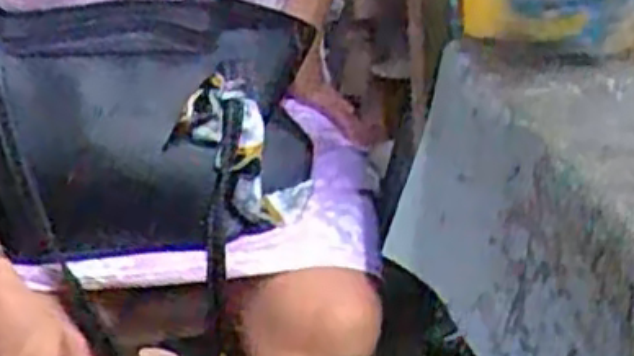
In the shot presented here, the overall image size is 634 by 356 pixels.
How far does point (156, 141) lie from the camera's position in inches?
34.76

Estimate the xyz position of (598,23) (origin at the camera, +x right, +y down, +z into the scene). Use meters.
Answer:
(0.183, -0.100, 0.601)

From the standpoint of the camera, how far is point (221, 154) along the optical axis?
885 mm

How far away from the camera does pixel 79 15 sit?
84.5 cm

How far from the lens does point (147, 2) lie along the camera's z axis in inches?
32.76

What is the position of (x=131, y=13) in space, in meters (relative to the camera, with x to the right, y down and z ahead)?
(-0.157, -0.139, 0.832)

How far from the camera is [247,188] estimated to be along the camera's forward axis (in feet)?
2.975

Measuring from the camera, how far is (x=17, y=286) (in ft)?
2.373

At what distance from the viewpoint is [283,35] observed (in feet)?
2.702

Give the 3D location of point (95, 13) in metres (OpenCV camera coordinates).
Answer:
(-0.187, -0.139, 0.833)

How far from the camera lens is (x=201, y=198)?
2.999 ft

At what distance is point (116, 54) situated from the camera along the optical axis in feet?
2.786

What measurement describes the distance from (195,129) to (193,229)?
0.109 m
